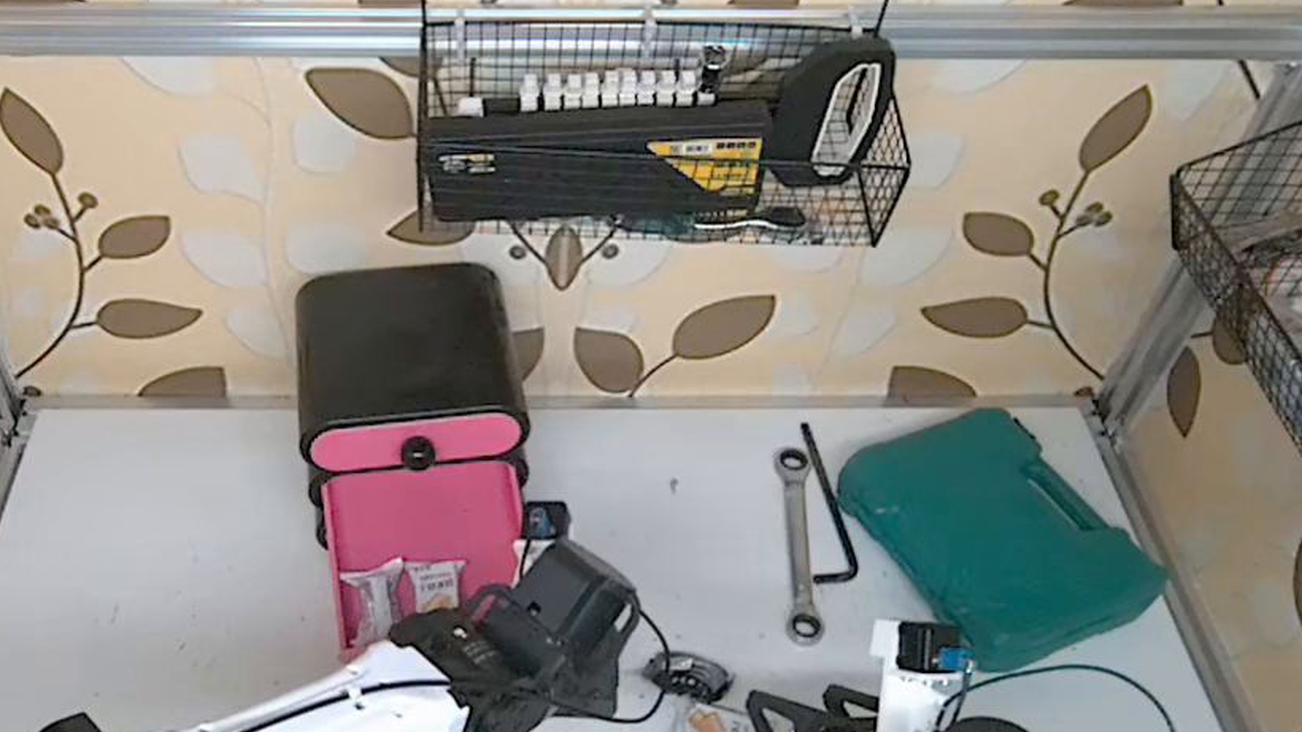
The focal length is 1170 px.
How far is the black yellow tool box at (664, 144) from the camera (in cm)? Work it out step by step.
True size ≈ 10.8 cm
Edges: (655, 68), (673, 219)
Apparent size = √((673 − 655)² + (219 − 68)²) = 152 px
Distance = focal length × true size ÷ apparent size = 1170 × 10.8 ÷ 152 = 83.1 cm
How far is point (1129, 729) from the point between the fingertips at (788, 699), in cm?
22.3
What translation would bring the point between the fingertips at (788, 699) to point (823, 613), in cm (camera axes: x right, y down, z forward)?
8.5, -4.6, 20.6
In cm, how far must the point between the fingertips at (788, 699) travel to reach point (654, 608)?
23.2
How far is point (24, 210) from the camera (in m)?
1.08
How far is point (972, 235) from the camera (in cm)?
110.4
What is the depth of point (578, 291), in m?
1.16
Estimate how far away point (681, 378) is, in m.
1.24
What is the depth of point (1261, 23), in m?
0.92
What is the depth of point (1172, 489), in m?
1.21
